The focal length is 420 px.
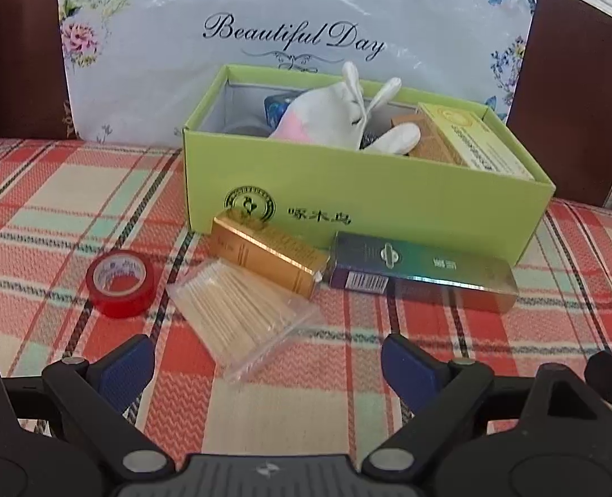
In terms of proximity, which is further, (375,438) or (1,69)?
(1,69)

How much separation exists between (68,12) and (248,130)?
22.9 cm

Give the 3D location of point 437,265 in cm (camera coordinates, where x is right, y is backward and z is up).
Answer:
(9.6, -29.3, -1.3)

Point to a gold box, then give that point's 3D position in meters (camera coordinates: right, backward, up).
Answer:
[267, 254], at (-0.024, -0.268, -0.004)

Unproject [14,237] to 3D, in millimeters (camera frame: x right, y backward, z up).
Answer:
(-232, -277, 8)

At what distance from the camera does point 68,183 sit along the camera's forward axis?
1.121 ft

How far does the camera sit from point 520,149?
1.069ft

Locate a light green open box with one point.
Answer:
[363,200]

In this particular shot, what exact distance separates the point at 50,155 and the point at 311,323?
0.33 metres

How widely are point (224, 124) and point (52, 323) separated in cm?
24.6

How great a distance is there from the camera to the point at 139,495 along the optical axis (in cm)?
4.8

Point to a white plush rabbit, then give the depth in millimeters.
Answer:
(329,113), 329 millimeters

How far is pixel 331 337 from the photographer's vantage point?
260 millimetres

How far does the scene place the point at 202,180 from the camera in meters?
0.28

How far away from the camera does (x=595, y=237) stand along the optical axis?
1.291 feet

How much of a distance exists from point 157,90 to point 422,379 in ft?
1.26

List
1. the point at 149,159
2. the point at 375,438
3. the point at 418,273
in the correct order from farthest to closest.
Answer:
the point at 149,159 > the point at 418,273 > the point at 375,438

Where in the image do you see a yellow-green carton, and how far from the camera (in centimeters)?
(470, 138), 32.4 centimeters

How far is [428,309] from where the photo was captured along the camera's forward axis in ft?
0.95

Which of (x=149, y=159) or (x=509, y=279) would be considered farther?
(x=149, y=159)

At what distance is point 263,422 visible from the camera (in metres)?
0.21

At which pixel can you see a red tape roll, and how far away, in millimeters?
(121, 282), 256 millimeters
